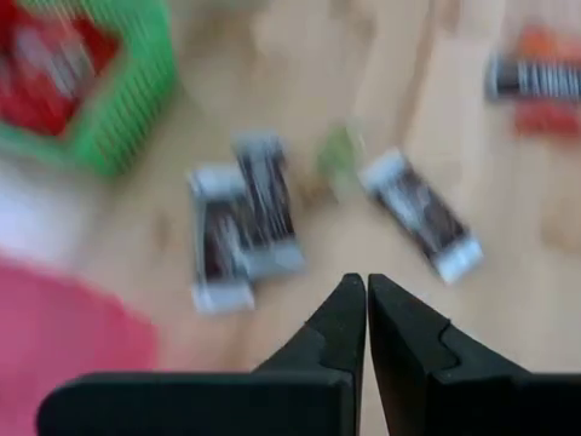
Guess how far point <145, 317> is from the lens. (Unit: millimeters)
228 mm
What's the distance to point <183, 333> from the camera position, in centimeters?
22.2 cm
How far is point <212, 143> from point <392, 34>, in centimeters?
15.3 cm
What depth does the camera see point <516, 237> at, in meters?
0.214 m
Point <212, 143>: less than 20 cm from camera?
No
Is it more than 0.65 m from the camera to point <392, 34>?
No
